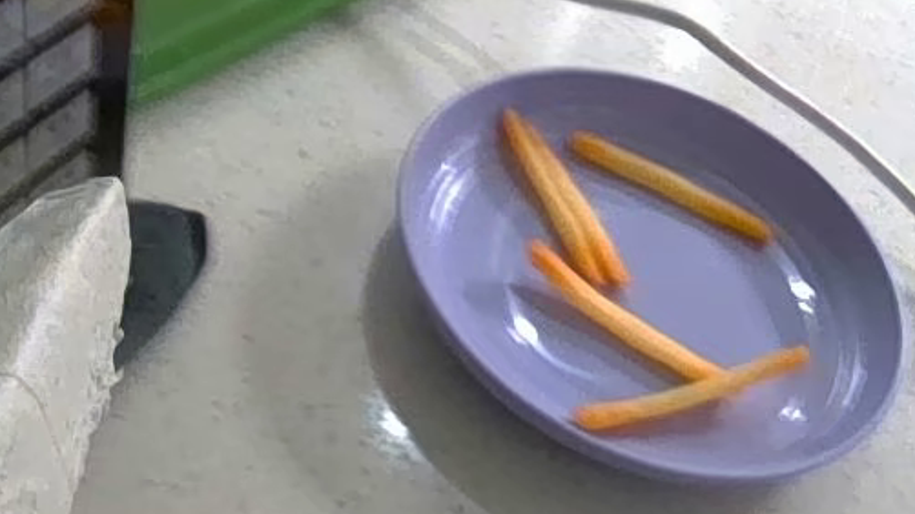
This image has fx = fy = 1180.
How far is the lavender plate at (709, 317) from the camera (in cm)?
43.6
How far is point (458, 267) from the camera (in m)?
0.441
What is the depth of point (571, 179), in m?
0.499
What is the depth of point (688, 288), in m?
0.472
